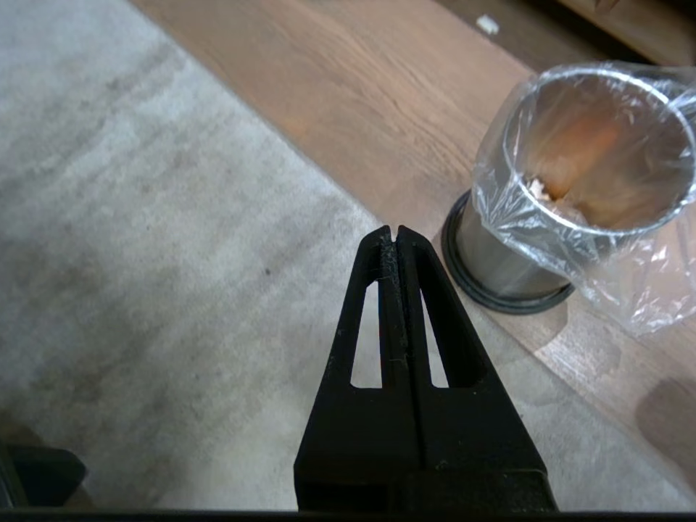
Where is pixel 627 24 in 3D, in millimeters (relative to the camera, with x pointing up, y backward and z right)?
(379, -751, 447)

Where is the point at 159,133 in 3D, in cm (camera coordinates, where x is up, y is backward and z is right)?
(23.4, -87.1, -34.8)

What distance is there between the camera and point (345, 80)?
90.8 cm

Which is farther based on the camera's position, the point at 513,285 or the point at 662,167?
the point at 513,285

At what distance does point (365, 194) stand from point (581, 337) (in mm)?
416

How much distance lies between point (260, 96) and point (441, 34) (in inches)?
14.87

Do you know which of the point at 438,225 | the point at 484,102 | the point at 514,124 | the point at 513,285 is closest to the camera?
the point at 514,124

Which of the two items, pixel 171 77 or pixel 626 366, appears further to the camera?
pixel 171 77

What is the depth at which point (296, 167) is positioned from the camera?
33.02 inches

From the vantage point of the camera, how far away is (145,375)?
2.372ft

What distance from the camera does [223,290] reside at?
2.508ft

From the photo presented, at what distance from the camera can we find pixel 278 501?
657 millimetres

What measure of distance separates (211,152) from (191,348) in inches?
13.86

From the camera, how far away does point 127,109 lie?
891 mm

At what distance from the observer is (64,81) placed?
91.7 centimetres

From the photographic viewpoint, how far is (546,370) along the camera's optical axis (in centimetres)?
70.7

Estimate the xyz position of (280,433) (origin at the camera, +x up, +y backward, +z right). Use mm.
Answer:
(-256, -688, -101)

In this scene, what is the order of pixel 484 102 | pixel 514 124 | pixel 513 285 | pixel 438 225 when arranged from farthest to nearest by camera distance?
pixel 484 102 > pixel 438 225 > pixel 513 285 > pixel 514 124

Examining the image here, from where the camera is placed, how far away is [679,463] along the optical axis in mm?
659

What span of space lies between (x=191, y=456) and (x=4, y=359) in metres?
0.346

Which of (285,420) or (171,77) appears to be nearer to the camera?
(285,420)

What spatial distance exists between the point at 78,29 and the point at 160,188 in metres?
0.425

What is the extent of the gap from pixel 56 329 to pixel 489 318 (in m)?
0.689
